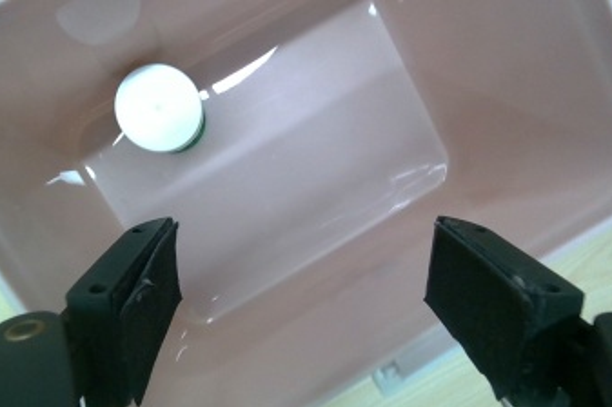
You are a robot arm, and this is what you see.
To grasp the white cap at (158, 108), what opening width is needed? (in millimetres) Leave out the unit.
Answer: 40
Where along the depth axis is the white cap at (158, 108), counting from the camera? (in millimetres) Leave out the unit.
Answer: 184
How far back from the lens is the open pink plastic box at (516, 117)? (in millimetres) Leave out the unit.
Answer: 193
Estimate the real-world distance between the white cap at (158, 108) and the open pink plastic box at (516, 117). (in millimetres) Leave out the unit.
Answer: 174
